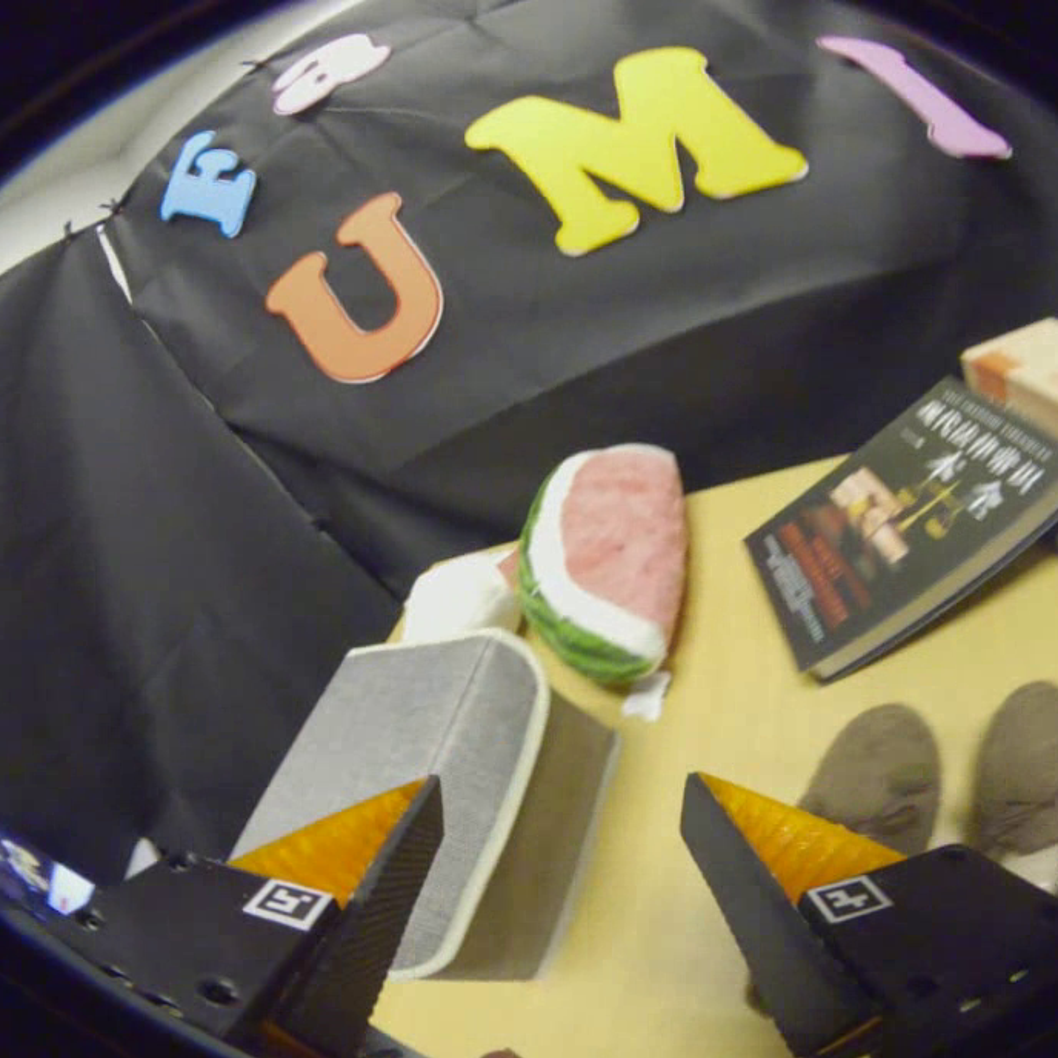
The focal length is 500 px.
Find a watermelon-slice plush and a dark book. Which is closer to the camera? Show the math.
Watermelon-slice plush: pixel (600, 574), depth ≈ 39.3 cm
Dark book: pixel (955, 486), depth ≈ 27.8 cm
Comparison: 27.8 < 39.3
Closer to the camera: dark book
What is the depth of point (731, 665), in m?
0.395
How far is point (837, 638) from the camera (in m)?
0.305
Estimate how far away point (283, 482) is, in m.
0.906
